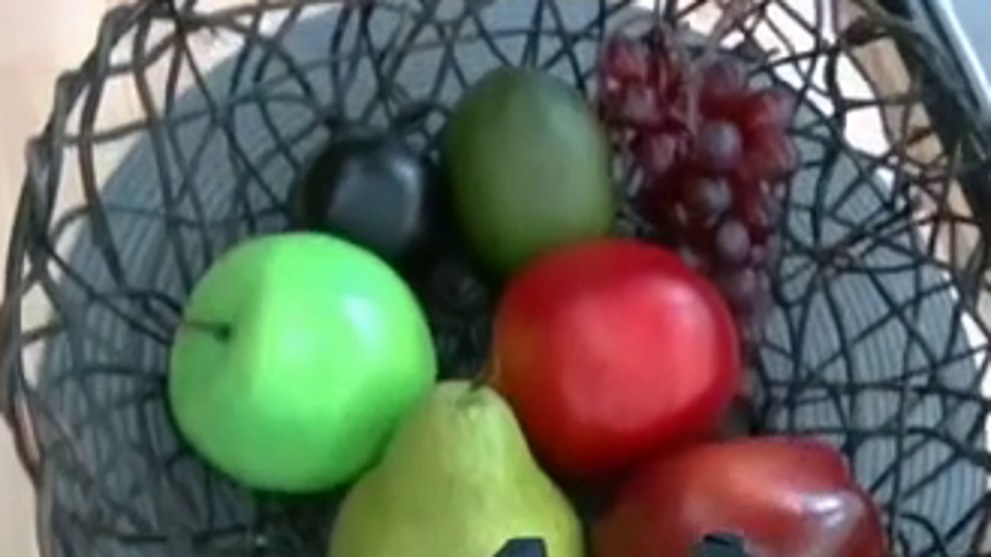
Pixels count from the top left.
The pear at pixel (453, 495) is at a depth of 10.8 inches.
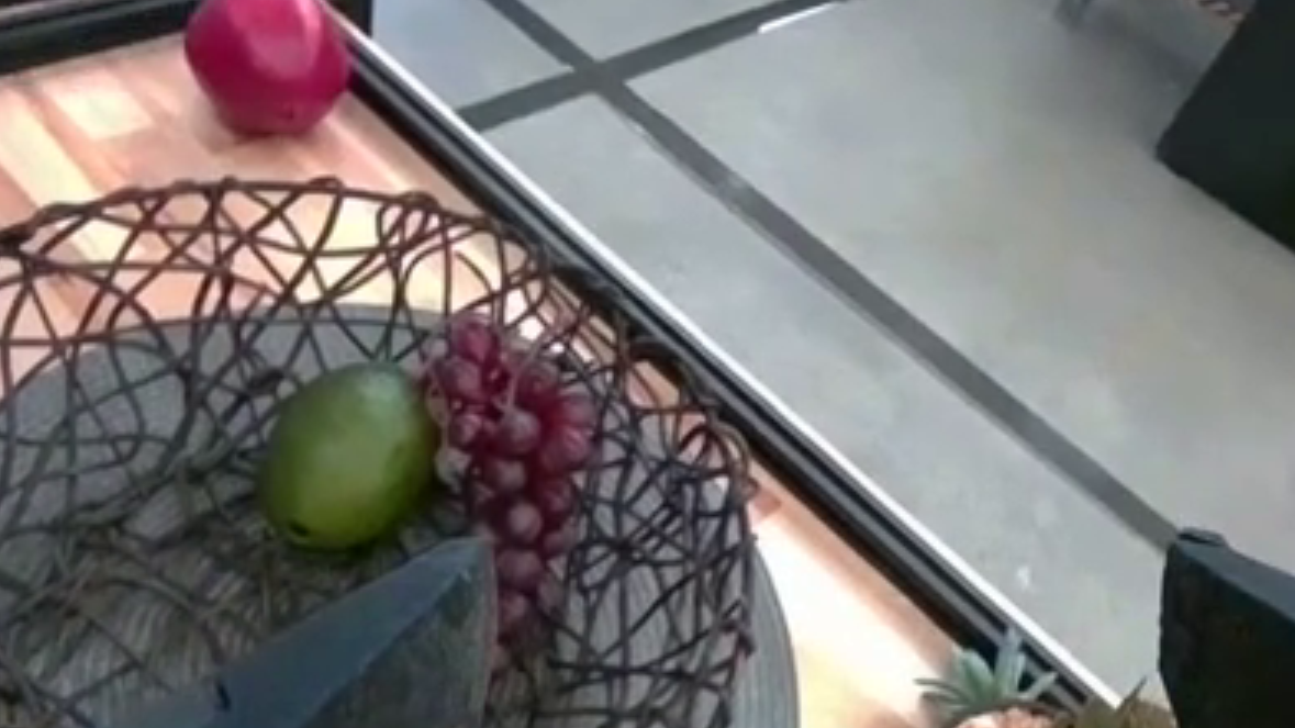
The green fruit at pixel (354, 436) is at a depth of 15.8 inches.
